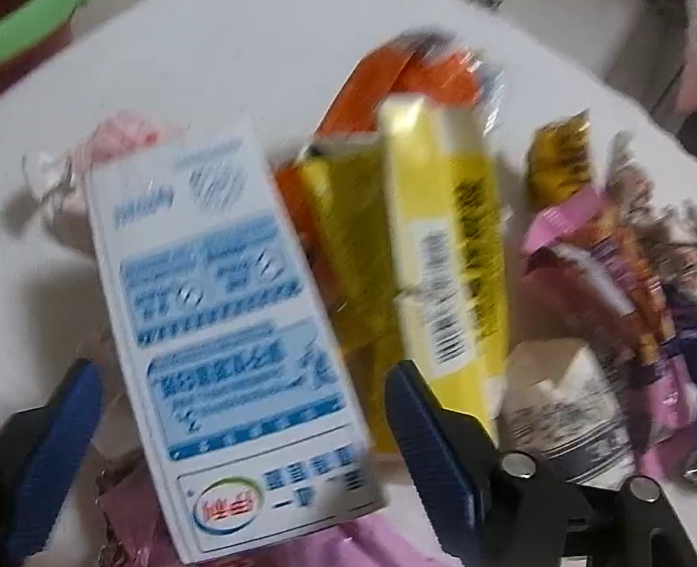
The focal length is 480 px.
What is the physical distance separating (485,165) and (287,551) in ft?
0.46

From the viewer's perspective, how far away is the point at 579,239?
20.7 centimetres

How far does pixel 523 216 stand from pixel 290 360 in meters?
0.19

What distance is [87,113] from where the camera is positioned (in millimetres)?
220

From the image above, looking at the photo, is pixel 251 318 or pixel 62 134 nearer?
pixel 251 318

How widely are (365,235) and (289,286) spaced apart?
0.136 ft

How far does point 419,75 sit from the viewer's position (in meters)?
0.16

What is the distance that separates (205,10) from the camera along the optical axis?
0.28 m

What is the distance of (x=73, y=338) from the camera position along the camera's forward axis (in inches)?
6.68

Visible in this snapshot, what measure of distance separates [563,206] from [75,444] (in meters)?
0.22

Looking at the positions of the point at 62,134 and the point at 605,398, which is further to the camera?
the point at 62,134

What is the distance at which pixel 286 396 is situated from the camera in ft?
0.33

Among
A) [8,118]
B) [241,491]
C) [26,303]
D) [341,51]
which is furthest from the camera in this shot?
[341,51]

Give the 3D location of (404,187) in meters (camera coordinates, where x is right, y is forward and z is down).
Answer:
(0.016, 0.134, -0.027)

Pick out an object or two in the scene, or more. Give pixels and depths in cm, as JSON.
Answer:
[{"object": "orange wrapper", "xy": [406, 74], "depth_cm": 15.7}, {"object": "white-and-blue carton", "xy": [227, 346], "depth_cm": 10.2}, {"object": "yellow box", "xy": [445, 269], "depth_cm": 13.9}]

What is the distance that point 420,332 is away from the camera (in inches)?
5.27

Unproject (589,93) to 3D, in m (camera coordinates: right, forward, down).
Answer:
(0.200, 0.325, -0.142)

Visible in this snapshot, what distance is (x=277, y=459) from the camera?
9.7 centimetres
